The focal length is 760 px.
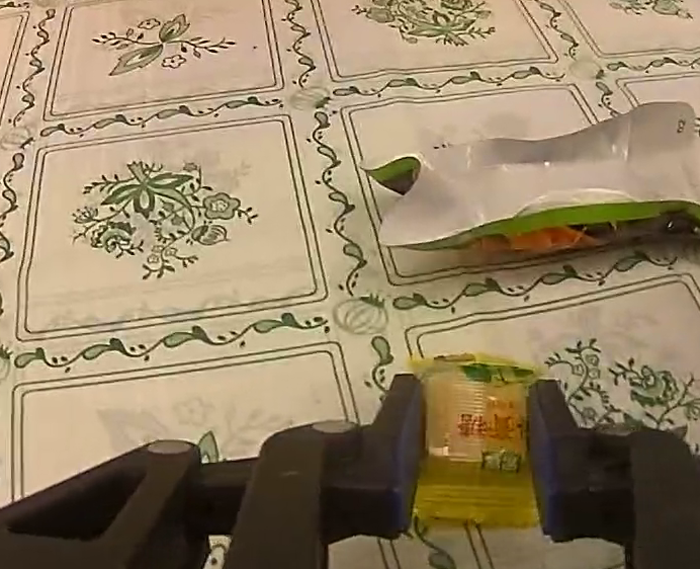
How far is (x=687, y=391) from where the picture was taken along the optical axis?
177 millimetres

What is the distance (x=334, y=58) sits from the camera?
259mm

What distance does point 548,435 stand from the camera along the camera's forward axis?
0.363 ft

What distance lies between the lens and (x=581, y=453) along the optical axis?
102 mm

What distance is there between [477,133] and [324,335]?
0.090 meters

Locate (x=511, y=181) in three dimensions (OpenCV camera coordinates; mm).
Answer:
(41, -26, 190)

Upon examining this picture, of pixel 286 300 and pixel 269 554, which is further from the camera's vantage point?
pixel 286 300

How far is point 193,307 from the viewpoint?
0.195 m

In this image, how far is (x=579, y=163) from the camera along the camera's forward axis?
19.6 cm

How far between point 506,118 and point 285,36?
0.088 metres

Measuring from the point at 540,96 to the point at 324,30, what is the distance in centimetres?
8.4

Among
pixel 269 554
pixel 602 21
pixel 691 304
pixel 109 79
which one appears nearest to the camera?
pixel 269 554

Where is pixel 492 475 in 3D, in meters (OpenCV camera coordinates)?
(0.025, 0.036, 0.136)

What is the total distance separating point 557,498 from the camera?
0.095 meters

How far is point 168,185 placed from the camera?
0.221 meters

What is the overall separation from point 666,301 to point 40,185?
188 millimetres

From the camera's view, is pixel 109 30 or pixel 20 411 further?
pixel 109 30

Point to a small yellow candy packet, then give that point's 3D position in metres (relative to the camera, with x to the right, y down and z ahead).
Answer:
(471, 383), at (0.023, 0.019, 0.144)
